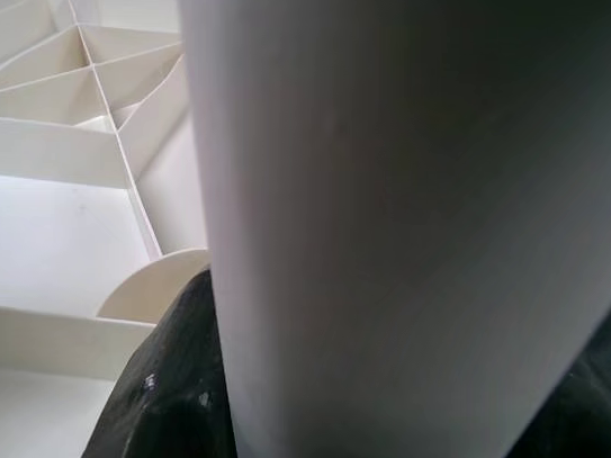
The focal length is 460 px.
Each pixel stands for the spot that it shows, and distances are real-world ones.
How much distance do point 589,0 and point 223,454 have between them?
6.5 cm

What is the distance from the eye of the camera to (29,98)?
0.983 feet

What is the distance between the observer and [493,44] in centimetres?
4.0

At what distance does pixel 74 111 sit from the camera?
305mm

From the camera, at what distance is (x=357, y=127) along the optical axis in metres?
0.04

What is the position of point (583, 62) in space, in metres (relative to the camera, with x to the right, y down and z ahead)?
(0.026, -0.015, 0.041)

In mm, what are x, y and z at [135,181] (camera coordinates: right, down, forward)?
(-95, -26, 252)

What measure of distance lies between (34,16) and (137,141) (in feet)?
0.80

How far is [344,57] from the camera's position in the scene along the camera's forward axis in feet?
0.14

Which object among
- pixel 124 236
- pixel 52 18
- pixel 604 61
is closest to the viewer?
pixel 604 61

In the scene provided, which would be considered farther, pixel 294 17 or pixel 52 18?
pixel 52 18

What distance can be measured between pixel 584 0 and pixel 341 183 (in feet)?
0.09

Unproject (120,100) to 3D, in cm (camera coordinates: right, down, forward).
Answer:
(-13.5, -9.4, 32.7)

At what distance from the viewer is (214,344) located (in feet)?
0.21

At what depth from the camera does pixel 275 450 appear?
0.196ft

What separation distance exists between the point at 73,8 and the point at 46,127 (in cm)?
24.0

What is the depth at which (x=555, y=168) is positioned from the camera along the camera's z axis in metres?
0.05

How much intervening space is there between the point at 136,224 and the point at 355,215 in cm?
19.9

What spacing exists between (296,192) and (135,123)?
10.60 inches

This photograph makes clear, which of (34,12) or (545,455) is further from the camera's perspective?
(34,12)

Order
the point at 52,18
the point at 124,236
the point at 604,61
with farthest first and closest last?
the point at 52,18
the point at 124,236
the point at 604,61

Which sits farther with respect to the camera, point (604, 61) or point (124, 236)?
point (124, 236)

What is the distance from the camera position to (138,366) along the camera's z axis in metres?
0.06
